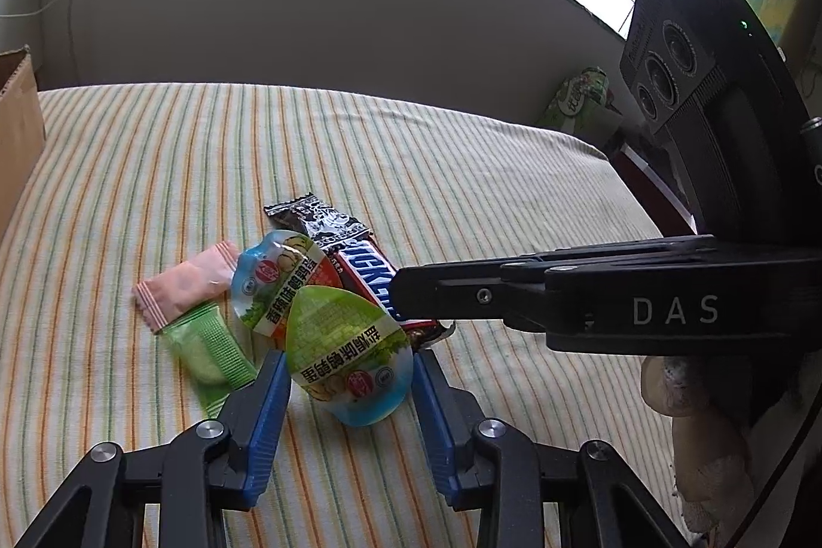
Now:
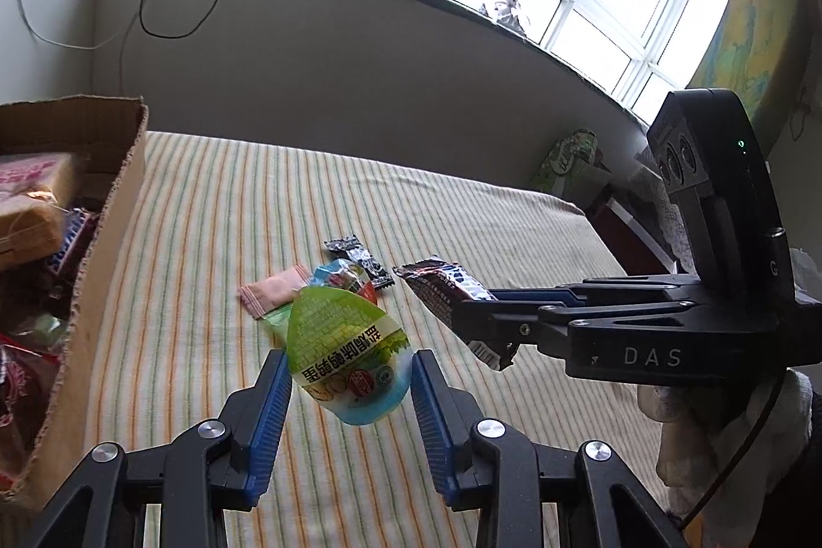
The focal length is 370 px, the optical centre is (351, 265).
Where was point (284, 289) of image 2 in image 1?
[196, 283]
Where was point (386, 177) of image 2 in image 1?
[363, 111]
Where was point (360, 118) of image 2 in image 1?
[342, 57]
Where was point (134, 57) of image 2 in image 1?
[84, 17]
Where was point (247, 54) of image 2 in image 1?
out of view
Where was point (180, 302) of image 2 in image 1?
[58, 313]
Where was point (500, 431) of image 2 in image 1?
on the gripper
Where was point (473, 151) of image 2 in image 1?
[472, 90]
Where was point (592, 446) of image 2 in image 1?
on the gripper
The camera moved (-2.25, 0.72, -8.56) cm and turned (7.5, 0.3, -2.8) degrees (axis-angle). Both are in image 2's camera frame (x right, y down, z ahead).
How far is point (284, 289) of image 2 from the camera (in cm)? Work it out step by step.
In image 1: (196, 283)
Lens distortion: too large to triangulate
Depth: about 22.2 cm
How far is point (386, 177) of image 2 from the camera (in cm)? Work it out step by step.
In image 1: (363, 111)
Lens distortion: too large to triangulate
Depth: about 35.7 cm
